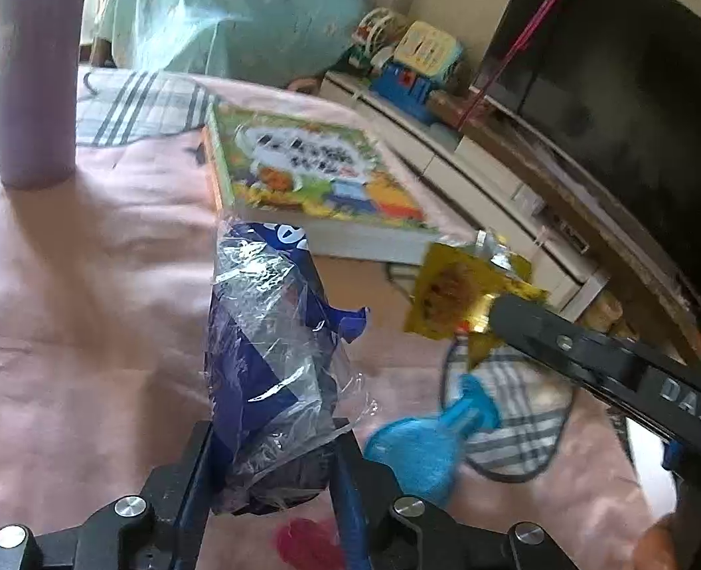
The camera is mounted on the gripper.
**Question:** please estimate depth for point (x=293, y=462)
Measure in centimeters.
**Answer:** I'd say 10.4 centimeters.

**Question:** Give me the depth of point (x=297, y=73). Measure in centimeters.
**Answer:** 139.6 centimeters.

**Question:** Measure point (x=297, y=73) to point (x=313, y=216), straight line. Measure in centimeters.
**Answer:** The distance is about 138.0 centimeters.

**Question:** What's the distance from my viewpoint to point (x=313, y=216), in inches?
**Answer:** 9.9 inches from the camera.

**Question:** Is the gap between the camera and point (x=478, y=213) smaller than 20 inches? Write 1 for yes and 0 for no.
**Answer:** 0

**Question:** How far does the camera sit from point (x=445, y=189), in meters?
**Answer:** Looks like 1.229 meters.

